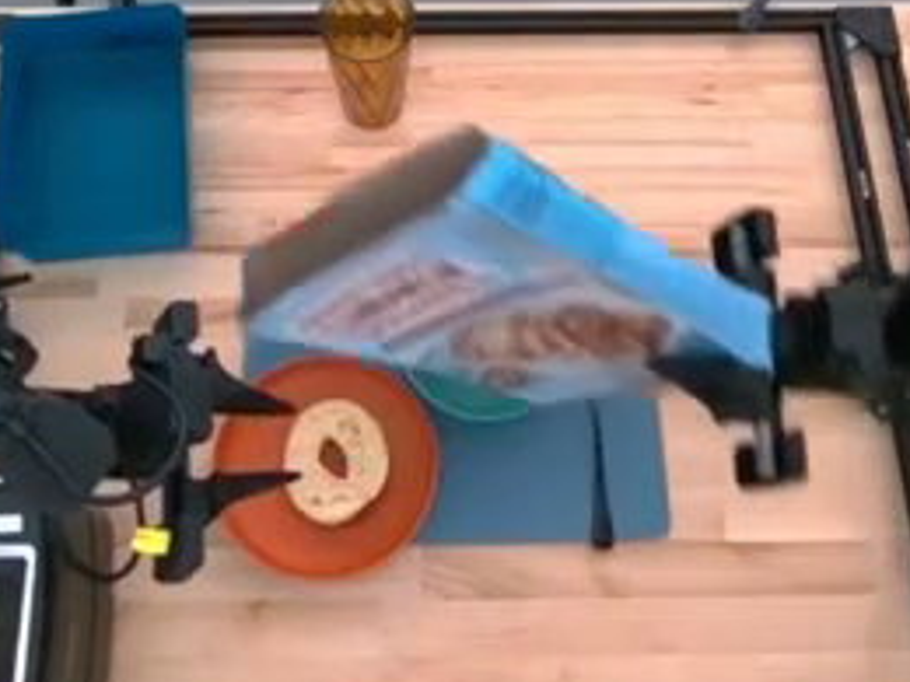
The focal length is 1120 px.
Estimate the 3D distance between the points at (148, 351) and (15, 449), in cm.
10.5
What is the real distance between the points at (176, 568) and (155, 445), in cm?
7.5
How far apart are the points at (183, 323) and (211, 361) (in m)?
0.032
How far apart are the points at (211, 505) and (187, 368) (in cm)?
9.4
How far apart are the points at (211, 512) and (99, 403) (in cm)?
9.9
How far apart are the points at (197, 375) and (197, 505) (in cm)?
8.7
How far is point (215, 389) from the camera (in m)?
0.759
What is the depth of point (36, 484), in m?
0.610
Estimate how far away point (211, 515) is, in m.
0.706
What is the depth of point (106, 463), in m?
0.702
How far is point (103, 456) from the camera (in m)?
0.690
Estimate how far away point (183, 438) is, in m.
0.675
